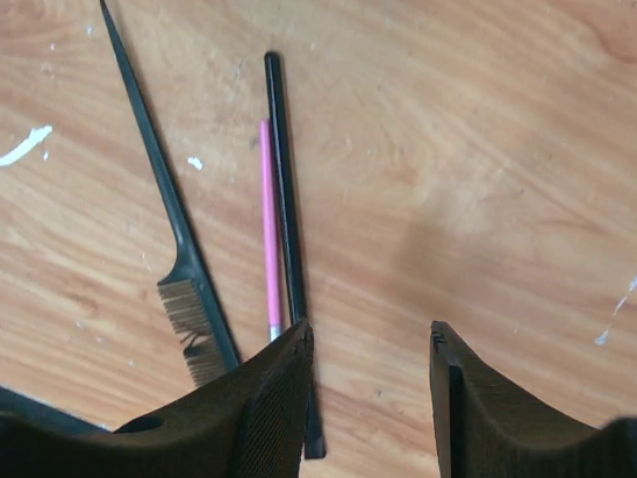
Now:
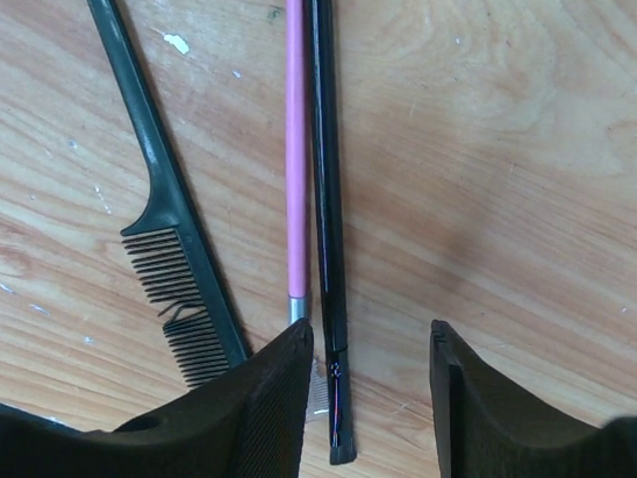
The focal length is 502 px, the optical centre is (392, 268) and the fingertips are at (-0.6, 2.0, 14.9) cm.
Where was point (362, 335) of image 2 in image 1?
[323, 354]
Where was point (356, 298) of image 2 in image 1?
[316, 326]
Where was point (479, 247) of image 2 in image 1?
[400, 287]
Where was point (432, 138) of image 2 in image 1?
[359, 213]
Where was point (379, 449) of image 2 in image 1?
[343, 449]
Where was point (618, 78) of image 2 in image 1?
[478, 169]
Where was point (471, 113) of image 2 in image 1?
[383, 196]
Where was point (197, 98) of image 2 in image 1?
[207, 195]
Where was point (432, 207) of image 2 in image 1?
[364, 260]
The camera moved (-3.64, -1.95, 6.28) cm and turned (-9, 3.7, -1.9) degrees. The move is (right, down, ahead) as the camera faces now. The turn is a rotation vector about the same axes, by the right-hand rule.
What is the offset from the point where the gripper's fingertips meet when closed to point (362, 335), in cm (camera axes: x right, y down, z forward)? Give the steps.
Match in image 1: (323, 354)
Lens distortion: small
Corrected for the turn = (323, 354) rotated by (9, -3.7, 1.9) degrees = (289, 272)
Parallax in x = 289 − 362 = -73 px
Pixels from centre = 289 − 392 = -103 px
Depth = (focal length × move right − pixels from centre × move ahead) / parallax = (502 × (-3.64) − (-103) × 6.28) / (-73) = (-1827.28 − (-646.84)) / (-73) = -1180.44 / (-73) = 16.2 cm
Right of the camera = (x − centre x) × depth / focal length = (362 − 392) × 16.2 / 502 = -1.0 cm
Down from the camera = (y − centre y) × depth / focal length = (335 − 268) × 16.2 / 502 = 2.2 cm
Offset = (right, down, depth) − fingertips = (-1.0, 2.2, 16.2) − (-0.6, 2.0, 14.9) = (-0.4, 0.2, 1.3) cm
Between the fingers? maybe
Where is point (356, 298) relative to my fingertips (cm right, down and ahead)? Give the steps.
Match in image 1: (316, 326)
Lens distortion: small
Corrected for the turn = (316, 326) rotated by (9, -3.7, 1.9) degrees = (282, 244)
Parallax in x = 282 − 356 = -74 px
Pixels from centre = 282 − 392 = -110 px
Depth = (focal length × move right − pixels from centre × move ahead) / parallax = (502 × (-3.64) − (-110) × 6.28) / (-74) = (-1827.28 − (-690.8)) / (-74) = -1136.48 / (-74) = 15.4 cm
Right of the camera = (x − centre x) × depth / focal length = (356 − 392) × 15.4 / 502 = -1.1 cm
Down from the camera = (y − centre y) × depth / focal length = (298 − 268) × 15.4 / 502 = 0.9 cm
Offset = (right, down, depth) − fingertips = (-1.1, 0.9, 15.4) − (-0.6, 2.0, 14.9) = (-0.5, -1.1, 0.5) cm
Between the fingers? maybe
